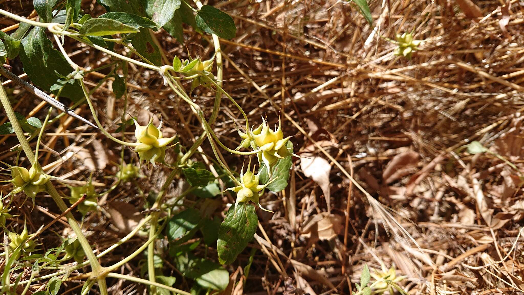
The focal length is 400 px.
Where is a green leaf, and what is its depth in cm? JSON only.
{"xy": [46, 64], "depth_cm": 19.6}
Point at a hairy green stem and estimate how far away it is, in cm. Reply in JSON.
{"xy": [153, 229], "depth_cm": 21.4}
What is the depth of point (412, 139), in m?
0.304
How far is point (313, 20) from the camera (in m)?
0.317
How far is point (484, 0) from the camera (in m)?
0.311
